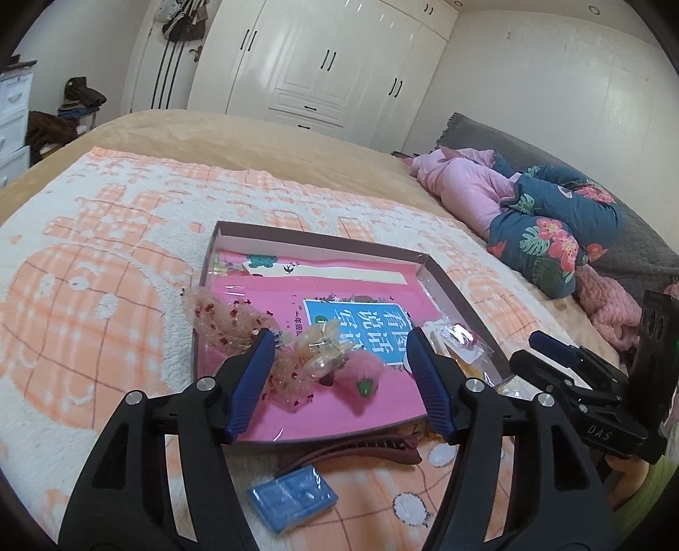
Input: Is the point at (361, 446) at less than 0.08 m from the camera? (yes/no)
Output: No
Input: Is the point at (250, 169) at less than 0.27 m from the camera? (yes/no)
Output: No
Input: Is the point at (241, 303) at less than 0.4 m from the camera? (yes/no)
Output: Yes
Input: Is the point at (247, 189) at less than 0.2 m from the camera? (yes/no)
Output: No
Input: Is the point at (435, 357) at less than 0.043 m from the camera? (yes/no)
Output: No
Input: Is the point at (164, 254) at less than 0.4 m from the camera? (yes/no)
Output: Yes
